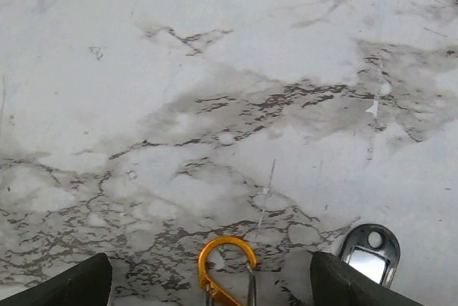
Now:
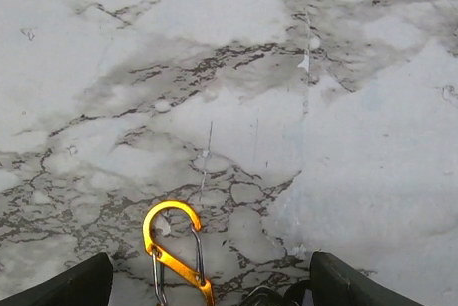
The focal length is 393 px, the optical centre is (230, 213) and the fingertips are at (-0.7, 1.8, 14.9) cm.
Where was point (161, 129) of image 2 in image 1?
[223, 162]
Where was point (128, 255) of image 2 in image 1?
[179, 286]
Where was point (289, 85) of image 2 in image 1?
[356, 129]
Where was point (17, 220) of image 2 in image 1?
[71, 240]
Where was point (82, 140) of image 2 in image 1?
[142, 166]
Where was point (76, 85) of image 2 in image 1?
[141, 109]
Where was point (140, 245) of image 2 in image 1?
[193, 277]
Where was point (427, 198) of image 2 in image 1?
out of view
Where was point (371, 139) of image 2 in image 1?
[433, 191]
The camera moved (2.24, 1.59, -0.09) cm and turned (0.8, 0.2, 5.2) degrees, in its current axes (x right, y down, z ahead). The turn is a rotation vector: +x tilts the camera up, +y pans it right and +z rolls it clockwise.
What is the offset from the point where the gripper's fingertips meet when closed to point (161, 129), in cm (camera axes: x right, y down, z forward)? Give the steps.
Same point in image 1: (223, 162)
Lens distortion: small
With the camera's turn undone = (223, 162) rotated by (-0.8, -0.2, -5.2) degrees = (217, 168)
Parallax in x = 217 - 161 = 56 px
Pixels from centre = 217 - 230 = -13 px
Depth = (focal length × move right - pixels from centre × move ahead) / parallax = (393 × 2.24 - (-13) × (-0.09)) / 56 = (880.32 - 1.17) / 56 = 879.15 / 56 = 15.7 cm
Right of the camera = (x - centre x) × depth / focal length = (161 - 230) × 15.7 / 393 = -2.8 cm
Down from the camera = (y - centre y) × depth / focal length = (129 - 213) × 15.7 / 393 = -3.4 cm
From the fingertips = (right, down, depth) - fingertips = (-2.8, -3.4, 15.7) - (-0.7, 1.8, 14.9) = (-2.1, -5.2, 0.8) cm
Between the fingers? no
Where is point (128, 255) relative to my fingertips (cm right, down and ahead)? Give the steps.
Same point in image 1: (179, 286)
Lens distortion: small
With the camera's turn undone = (179, 286) rotated by (-0.8, -0.2, -5.2) degrees = (185, 296)
Parallax in x = 185 - 128 = 57 px
Pixels from centre = 185 - 230 = -45 px
Depth = (focal length × move right - pixels from centre × move ahead) / parallax = (393 × 2.24 - (-45) × (-0.09)) / 57 = (880.32 - 4.05) / 57 = 876.27 / 57 = 15.4 cm
Right of the camera = (x - centre x) × depth / focal length = (128 - 230) × 15.4 / 393 = -4.0 cm
Down from the camera = (y - centre y) × depth / focal length = (255 - 213) × 15.4 / 393 = 1.6 cm
From the fingertips = (right, down, depth) - fingertips = (-4.0, 1.6, 15.4) - (-0.7, 1.8, 14.9) = (-3.3, -0.2, 0.5) cm
Between the fingers? maybe
